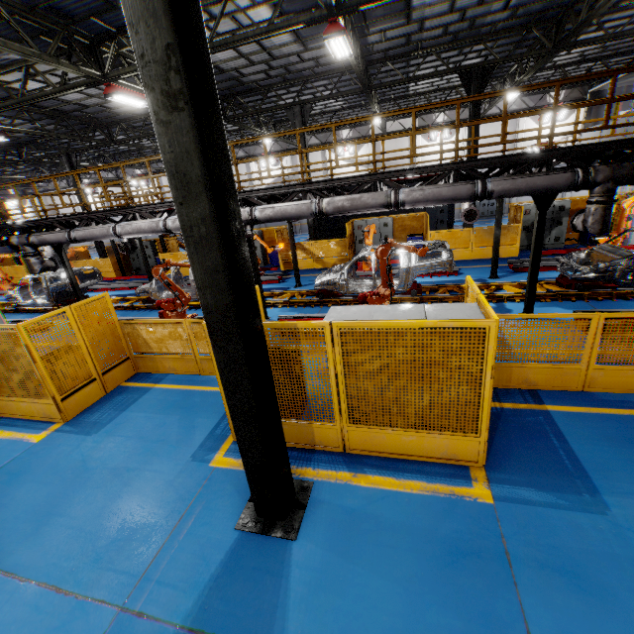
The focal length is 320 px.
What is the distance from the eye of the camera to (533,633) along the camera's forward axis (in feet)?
9.30

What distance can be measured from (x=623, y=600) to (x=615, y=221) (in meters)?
16.9

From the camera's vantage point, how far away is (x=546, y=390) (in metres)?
5.85

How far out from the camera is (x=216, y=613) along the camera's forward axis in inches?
128

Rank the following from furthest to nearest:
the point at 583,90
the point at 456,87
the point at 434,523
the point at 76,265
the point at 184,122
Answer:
the point at 583,90, the point at 76,265, the point at 456,87, the point at 434,523, the point at 184,122

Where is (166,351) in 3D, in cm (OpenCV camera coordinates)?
(-377, 86, 795)

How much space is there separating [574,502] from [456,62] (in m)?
19.7

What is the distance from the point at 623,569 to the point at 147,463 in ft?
20.8

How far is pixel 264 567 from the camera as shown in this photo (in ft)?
11.8

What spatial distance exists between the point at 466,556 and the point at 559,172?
7782 mm

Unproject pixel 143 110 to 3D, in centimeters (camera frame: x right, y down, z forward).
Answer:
(-953, -1132, 1738)

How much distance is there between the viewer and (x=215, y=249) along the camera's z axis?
2.83 m

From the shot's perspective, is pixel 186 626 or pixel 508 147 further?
pixel 508 147

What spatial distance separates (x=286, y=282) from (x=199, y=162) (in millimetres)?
12910

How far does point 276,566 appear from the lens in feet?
11.8

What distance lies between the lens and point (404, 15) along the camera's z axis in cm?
1077

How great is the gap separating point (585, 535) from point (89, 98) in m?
21.4

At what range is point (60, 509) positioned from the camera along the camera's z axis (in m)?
4.66

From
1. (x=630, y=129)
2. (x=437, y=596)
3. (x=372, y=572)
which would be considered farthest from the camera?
(x=630, y=129)

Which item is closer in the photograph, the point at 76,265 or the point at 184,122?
the point at 184,122

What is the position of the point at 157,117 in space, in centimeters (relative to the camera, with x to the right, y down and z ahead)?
(-127, -158, 252)

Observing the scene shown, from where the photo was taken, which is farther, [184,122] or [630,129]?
[630,129]

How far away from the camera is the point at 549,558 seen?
11.0 ft
